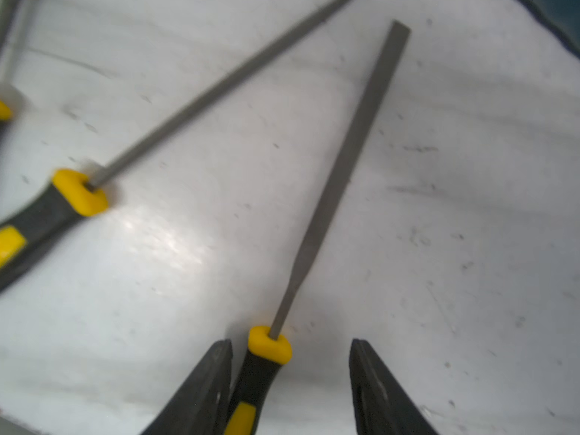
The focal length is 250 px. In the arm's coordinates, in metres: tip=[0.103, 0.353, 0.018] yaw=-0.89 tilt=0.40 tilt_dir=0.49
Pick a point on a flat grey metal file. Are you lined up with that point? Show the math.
Flat grey metal file: at (334, 190)
Spot straight below the gripper: (293, 348)
Error right in the image ≈ 0.015 m
Error up in the image ≈ 0.058 m
Image right, in the arm's axes = (cos(yaw), sin(yaw)) = (cos(-0.89), sin(-0.89)) = (0.629, -0.777)
Image up, in the arm's axes = (-sin(yaw), cos(yaw)) = (0.777, 0.629)
Move = error right × image right + error up × image up = 0.015 × (0.629, -0.777) + 0.058 × (0.777, 0.629) = (0.055, 0.025) m
Goal = tip + move = (0.103, 0.353) + (0.055, 0.025) = (0.158, 0.378) m
Length of the move = √(0.055² + 0.025²) = 0.060 m
Lined up (within 0.02 m)? 0.060 ≥ 0.02, so no
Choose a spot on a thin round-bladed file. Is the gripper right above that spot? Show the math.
Thin round-bladed file: at (195, 101)
Spot straight below the gripper: (293, 348)
Error right in the image ≈ -0.035 m
Error up in the image ≈ 0.087 m
Image right, in the arm's axes = (cos(yaw), sin(yaw)) = (cos(-0.89), sin(-0.89)) = (0.629, -0.777)
Image up, in the arm's axes = (-sin(yaw), cos(yaw)) = (0.777, 0.629)
Move = error right × image right + error up × image up = -0.035 × (0.629, -0.777) + 0.087 × (0.777, 0.629) = (0.046, 0.082) m
Goal = tip + move = (0.103, 0.353) + (0.046, 0.082) = (0.149, 0.435) m
Length of the move = √(0.046² + 0.082²) = 0.094 m
Lined up (within 0.02 m)? 0.094 ≥ 0.02, so no
